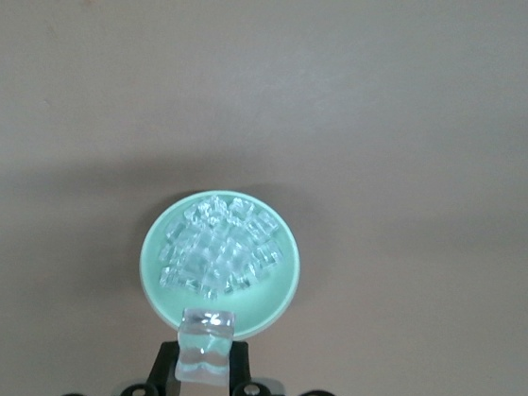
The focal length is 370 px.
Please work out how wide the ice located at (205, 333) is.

Approximately 0.022 m.

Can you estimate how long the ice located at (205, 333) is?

Approximately 0.032 m.

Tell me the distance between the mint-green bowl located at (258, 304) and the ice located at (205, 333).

Approximately 0.184 m.

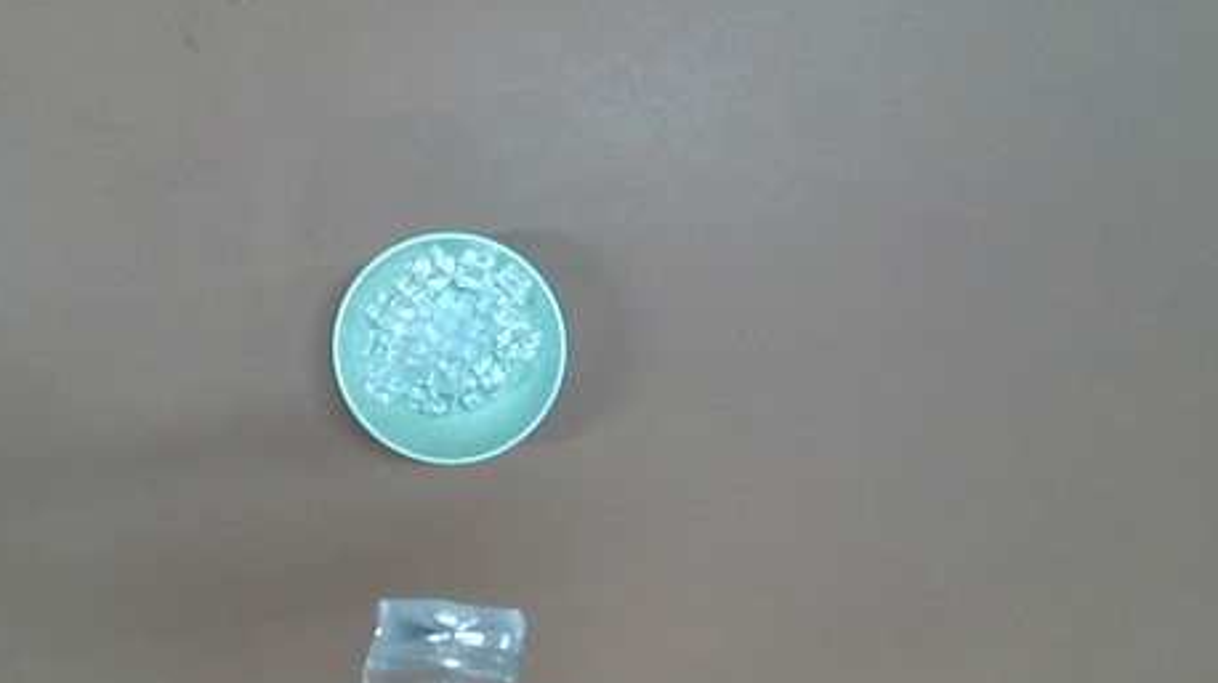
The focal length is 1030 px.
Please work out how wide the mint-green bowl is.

Approximately 0.135 m.

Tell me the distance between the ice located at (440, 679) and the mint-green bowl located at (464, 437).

Approximately 0.465 m.

